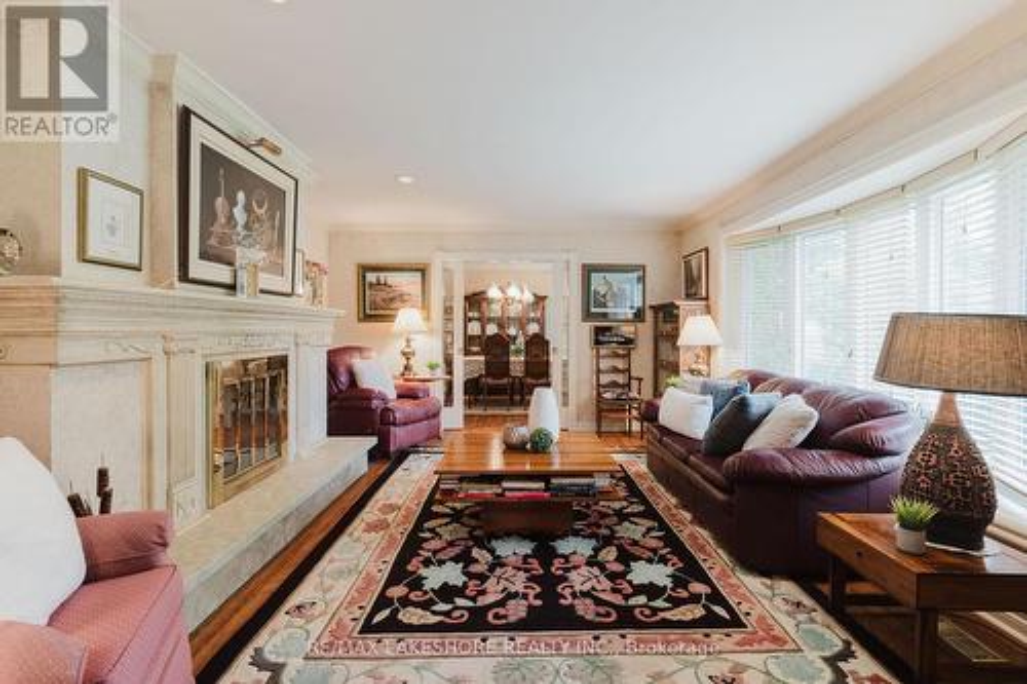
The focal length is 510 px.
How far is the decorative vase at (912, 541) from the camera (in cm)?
181.5
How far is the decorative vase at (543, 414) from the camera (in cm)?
342.0
